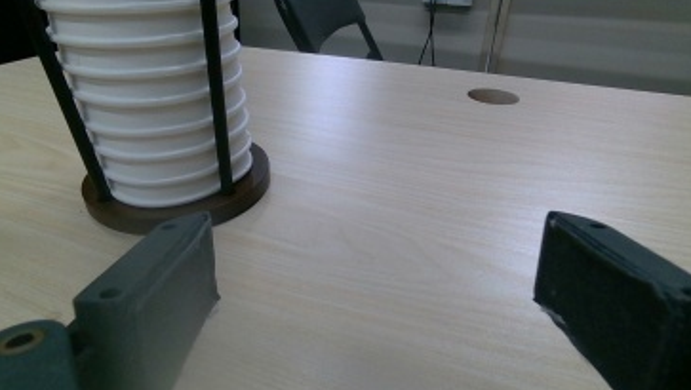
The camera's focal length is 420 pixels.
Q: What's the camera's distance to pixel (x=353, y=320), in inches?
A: about 6.6 in
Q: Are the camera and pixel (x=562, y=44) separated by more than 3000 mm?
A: no
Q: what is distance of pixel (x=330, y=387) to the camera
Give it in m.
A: about 0.141 m
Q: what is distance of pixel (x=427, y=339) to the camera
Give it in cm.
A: about 16.0 cm
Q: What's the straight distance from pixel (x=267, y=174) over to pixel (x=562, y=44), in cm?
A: about 147.6 cm
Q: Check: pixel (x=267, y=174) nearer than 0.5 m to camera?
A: yes
